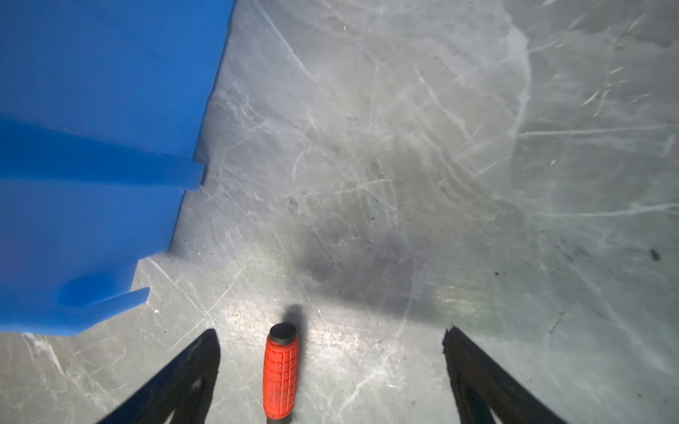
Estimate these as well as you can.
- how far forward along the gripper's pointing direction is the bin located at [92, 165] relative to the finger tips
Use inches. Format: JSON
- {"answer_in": 0.8}
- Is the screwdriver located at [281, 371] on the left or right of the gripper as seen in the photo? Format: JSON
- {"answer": "left"}
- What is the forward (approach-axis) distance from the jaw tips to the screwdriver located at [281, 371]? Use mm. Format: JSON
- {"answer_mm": 12}
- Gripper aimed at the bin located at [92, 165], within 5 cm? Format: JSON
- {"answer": false}
